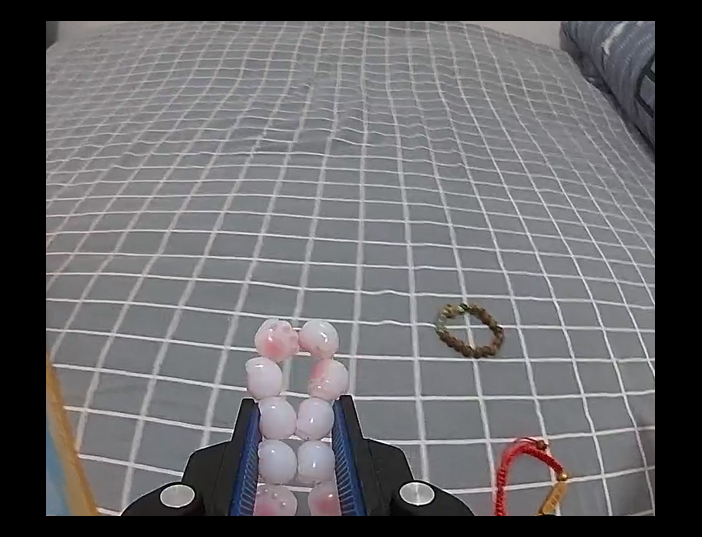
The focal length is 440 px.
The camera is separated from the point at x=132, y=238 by 42.5 centimetres.
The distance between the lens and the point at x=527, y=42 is 98.3 centimetres.
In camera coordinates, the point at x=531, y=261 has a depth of 45.0 centimetres.
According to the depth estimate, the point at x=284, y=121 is 65.1 centimetres from the camera.
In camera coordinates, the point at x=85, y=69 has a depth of 79.7 centimetres.
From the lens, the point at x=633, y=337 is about 37.8 centimetres away.
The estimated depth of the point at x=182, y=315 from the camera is 35.0 centimetres.
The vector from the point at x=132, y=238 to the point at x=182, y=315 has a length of 13.7 centimetres.
